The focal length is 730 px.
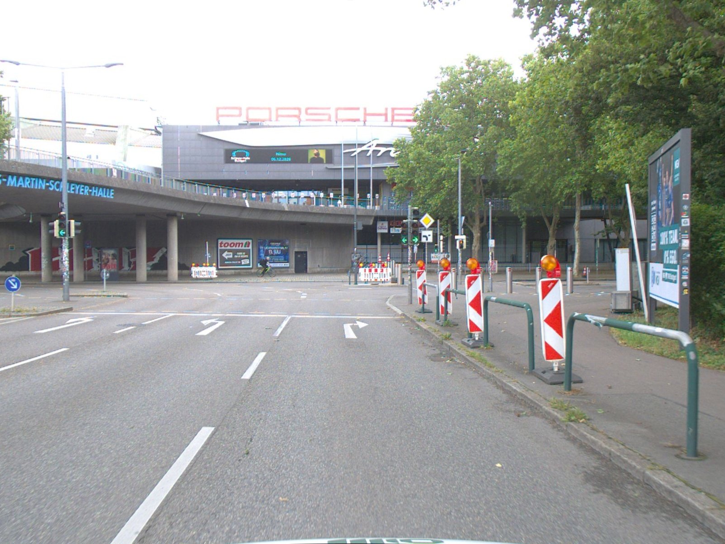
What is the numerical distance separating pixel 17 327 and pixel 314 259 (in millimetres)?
57910

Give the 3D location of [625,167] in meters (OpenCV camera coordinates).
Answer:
(13.19, -5.00, 37.04)

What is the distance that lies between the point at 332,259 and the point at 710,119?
59294 millimetres

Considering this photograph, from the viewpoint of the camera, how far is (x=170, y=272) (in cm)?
5887

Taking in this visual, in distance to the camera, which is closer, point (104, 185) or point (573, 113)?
point (573, 113)

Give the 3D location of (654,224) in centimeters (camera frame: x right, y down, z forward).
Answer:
(599, -93, 1513)

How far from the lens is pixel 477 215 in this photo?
68.5 m

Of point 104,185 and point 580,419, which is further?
point 104,185

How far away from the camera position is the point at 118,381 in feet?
31.2

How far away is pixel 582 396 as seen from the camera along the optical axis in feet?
26.6

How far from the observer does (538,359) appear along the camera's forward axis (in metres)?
11.3

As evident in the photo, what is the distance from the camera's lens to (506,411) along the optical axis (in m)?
7.94

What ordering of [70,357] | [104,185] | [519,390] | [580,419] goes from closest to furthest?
[580,419] < [519,390] < [70,357] < [104,185]

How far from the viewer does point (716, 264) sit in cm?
1283

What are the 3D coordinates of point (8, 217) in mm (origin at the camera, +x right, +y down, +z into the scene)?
(-30437, -4419, 62251)

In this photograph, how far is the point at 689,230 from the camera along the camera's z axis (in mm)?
13443

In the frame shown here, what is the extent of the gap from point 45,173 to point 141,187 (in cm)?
947

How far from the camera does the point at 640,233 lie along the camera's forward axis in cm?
1599

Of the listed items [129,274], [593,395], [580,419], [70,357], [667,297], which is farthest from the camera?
[129,274]

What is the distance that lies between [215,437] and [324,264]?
69.2 meters

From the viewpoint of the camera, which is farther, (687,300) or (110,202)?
(110,202)

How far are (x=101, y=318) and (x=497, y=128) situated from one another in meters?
48.7

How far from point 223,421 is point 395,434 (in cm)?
170
